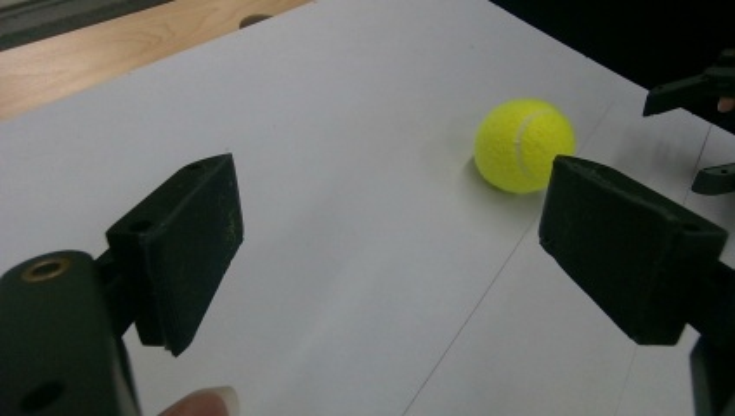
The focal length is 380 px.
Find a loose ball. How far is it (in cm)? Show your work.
Position in the image: (524, 146)
Opposite edges: (490, 182), (552, 106)
Size in pixels = √((552 - 490)² + (182 - 106)²) = 98 px
True size ≈ 6.4 cm
Depth = focal length · true size / size in pixels = 380 · 6.4 / 98 = 24.8 cm
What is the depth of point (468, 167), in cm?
29.6
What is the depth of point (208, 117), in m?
0.274
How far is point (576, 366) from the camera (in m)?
0.218
